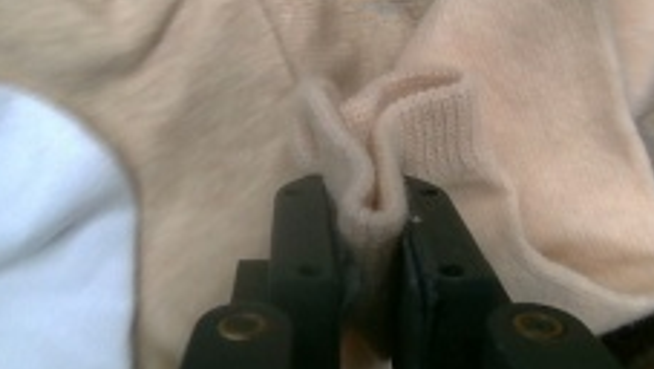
1. How far is the spot at pixel (344, 10) to the spot at pixel (283, 353) in cm? Round it.
My estimate is 8 cm.
2. distance from camera to the spot at pixel (344, 10) in cm? Round it.
I'd say 13 cm.
3. If I drew a straight line from the spot at pixel (384, 309) to the spot at pixel (200, 108), how long would it be in cm? Round it.
Roughly 5 cm in a straight line.
4. Is the spot at pixel (53, 151) more distant from the camera than 5 cm? Return a boolean.
true
5. Figure out whether the spot at pixel (298, 283) or the spot at pixel (64, 4) is nearer the camera.
The spot at pixel (298, 283) is the nearer one.
6. How far is the spot at pixel (384, 309) from where the picture was taken in cm? Round it.
Somewhere near 10 cm.
7. How far is the spot at pixel (283, 353) from me, looking through this camera in cm? Round it.
About 7 cm.
